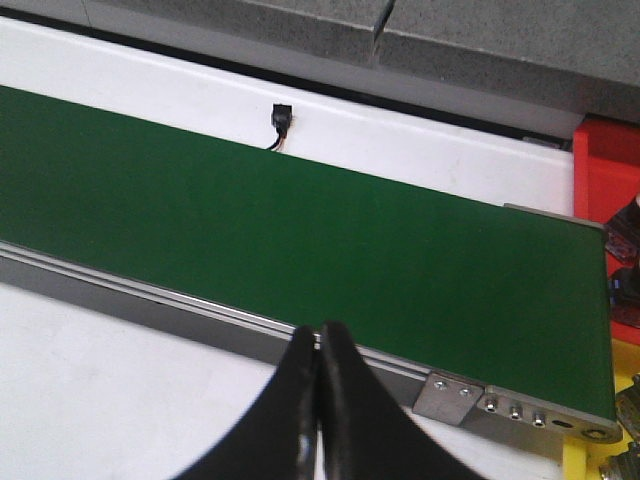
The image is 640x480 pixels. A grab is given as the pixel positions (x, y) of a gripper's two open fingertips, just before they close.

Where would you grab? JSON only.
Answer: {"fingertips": [[264, 111], [297, 130]]}

